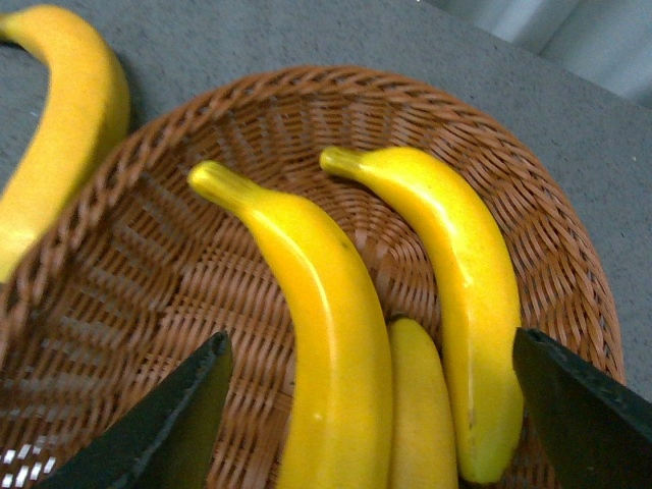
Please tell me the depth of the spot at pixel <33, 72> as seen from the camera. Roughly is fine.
26 cm

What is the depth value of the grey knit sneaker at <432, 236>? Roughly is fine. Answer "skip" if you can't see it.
skip

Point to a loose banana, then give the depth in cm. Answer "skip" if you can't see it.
<61, 133>, 21 cm

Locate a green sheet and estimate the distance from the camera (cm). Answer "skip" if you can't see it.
skip

